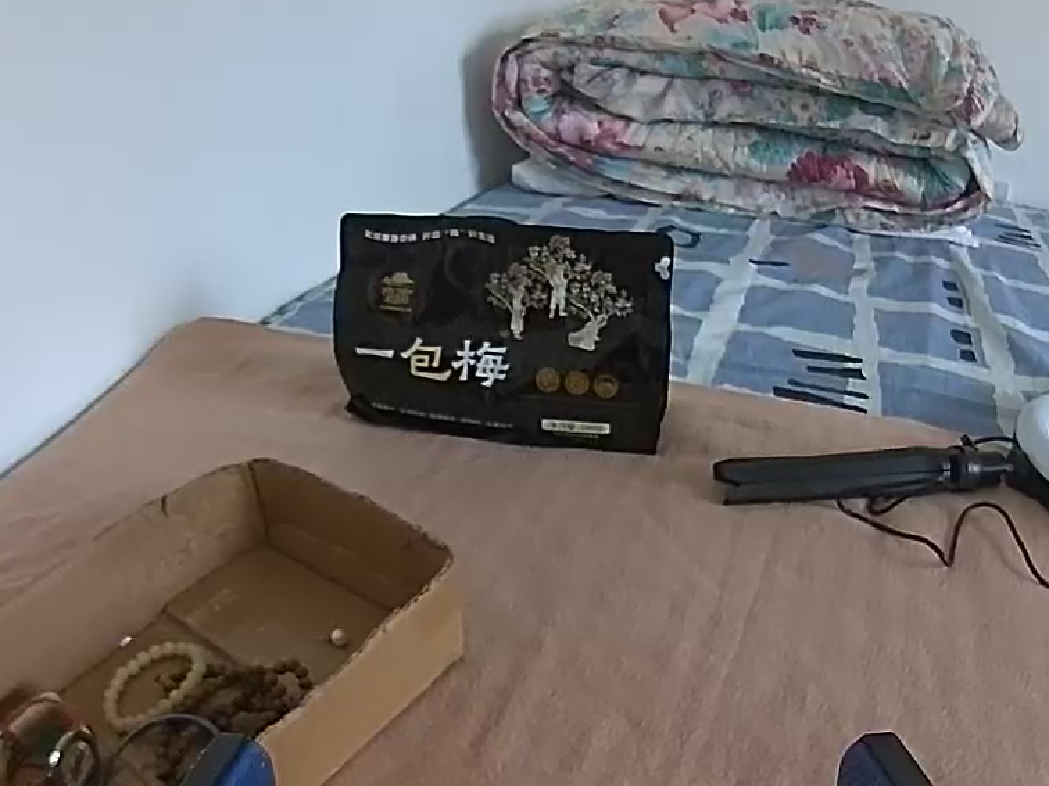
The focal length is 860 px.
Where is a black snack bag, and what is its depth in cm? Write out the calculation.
Pixel: (484, 327)
Edge pixels: (492, 437), (512, 222)
Apparent span = √((512 − 492)² + (437 − 222)²) = 216 px
Actual span ≈ 14.8 cm
Depth = focal length × actual span ÷ apparent span = 860 × 14.8 ÷ 216 = 58.9 cm
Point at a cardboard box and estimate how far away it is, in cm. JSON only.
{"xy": [261, 559], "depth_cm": 47.6}
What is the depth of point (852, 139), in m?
1.04
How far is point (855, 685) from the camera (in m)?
0.40
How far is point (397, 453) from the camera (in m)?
0.58
